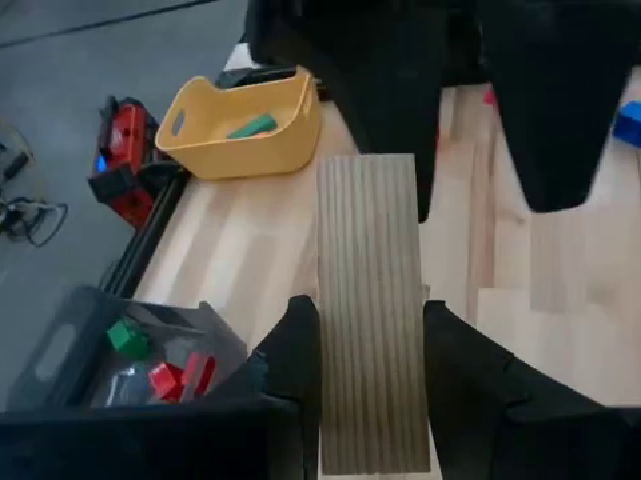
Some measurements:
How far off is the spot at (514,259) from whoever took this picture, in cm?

39

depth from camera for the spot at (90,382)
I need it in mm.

482

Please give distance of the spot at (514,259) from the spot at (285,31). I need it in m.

0.33

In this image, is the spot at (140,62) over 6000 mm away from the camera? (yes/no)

no

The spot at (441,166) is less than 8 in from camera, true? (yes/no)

no

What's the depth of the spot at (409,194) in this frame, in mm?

107

